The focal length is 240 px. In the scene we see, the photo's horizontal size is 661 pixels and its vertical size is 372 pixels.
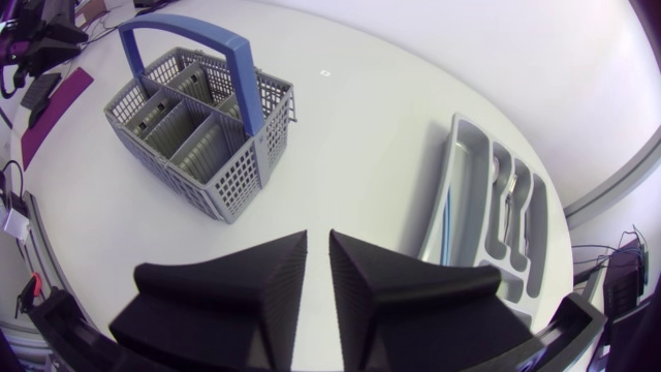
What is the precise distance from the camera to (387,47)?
0.55m

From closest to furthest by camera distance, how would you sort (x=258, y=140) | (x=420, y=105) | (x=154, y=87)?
(x=258, y=140), (x=154, y=87), (x=420, y=105)

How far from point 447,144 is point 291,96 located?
273mm

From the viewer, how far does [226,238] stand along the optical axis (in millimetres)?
270

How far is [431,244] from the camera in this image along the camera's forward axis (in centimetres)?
25.5

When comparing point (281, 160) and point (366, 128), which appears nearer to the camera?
point (281, 160)

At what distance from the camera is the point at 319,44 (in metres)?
0.50

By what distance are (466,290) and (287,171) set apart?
303 millimetres

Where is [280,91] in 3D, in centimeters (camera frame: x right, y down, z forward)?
(-4.7, -9.5, 25.5)

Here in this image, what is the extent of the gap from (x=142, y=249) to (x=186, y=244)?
74 millimetres

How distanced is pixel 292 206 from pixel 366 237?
0.10 metres

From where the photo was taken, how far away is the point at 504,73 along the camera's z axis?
0.45 meters

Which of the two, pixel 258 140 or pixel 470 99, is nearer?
pixel 258 140

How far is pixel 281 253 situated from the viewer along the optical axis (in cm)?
6.6

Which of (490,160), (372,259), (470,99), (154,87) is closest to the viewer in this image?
(372,259)

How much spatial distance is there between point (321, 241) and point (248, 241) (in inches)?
3.61

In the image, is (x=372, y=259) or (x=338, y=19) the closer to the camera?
(x=372, y=259)

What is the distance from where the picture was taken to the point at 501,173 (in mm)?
356

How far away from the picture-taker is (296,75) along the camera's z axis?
433 mm

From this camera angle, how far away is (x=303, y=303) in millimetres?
246

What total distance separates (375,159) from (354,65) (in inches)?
9.78

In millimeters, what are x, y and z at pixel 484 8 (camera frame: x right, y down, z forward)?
(399, -403, 356)

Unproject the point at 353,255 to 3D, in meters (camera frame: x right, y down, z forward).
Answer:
(0.010, 0.024, 0.066)
